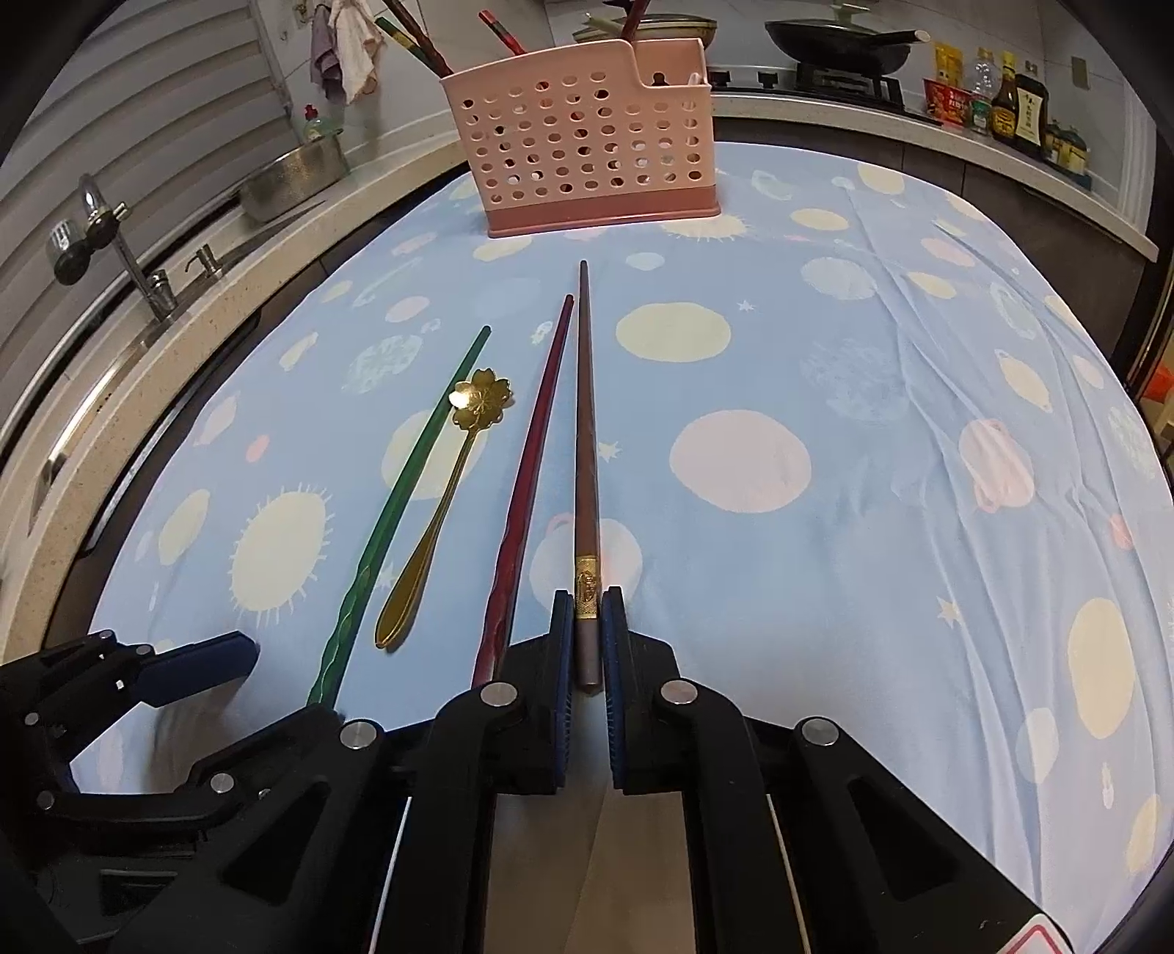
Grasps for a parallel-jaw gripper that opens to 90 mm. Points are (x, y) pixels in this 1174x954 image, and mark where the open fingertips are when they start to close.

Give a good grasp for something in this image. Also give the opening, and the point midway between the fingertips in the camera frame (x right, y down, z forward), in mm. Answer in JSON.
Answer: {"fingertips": [[442, 415], [527, 389]], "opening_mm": 38, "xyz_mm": [-45, -38, 185]}

